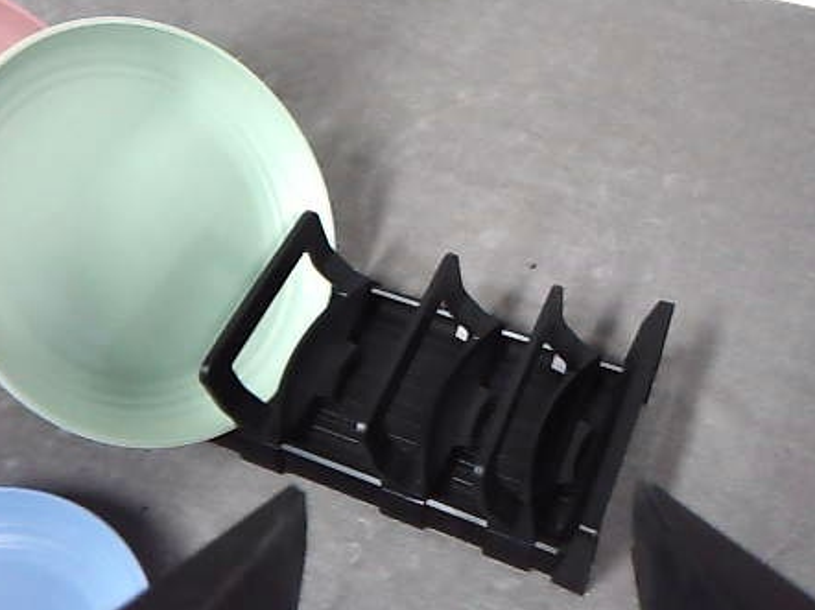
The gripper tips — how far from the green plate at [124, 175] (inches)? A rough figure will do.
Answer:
14
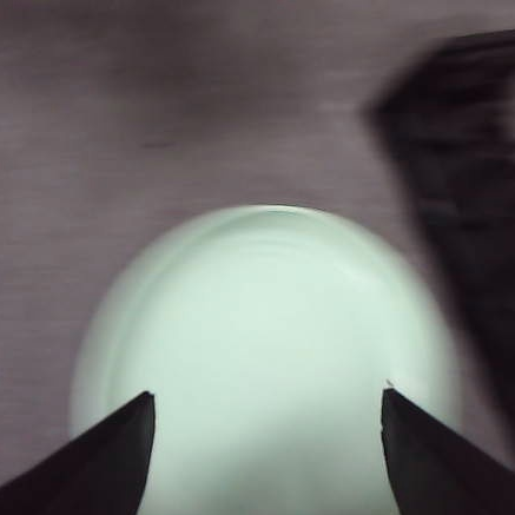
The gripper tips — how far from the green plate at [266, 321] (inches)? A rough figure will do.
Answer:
7
